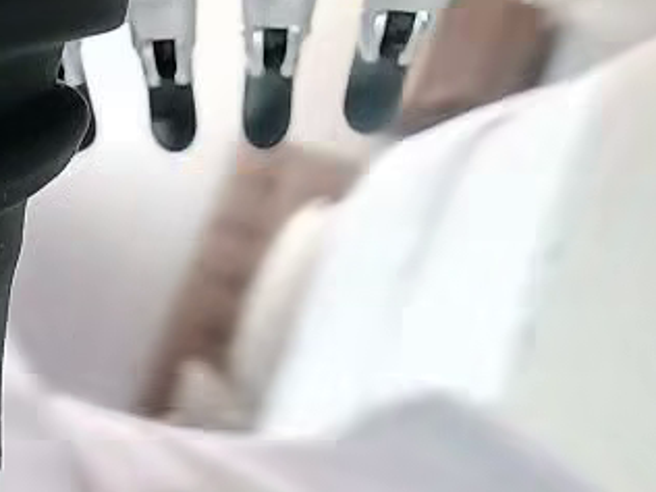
Operator: I want to know how far pixel (x=11, y=131) is from pixel (x=7, y=223). (Unit: inches)
Robot: 0.3 inches
Operator: I want to know how far pixel (x=79, y=106) is from pixel (x=260, y=92). (Unit: inches)
Robot: 4.8 inches
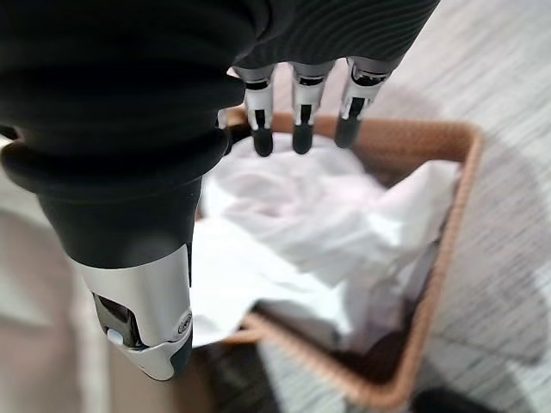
Operator: I want to know how far pixel (x=253, y=106) is from pixel (x=155, y=332). (Unit: inches)
Robot: 5.2 inches
Operator: I want to know how far pixel (x=420, y=83) is from pixel (x=524, y=212). (Unit: inches)
Robot: 15.1 inches
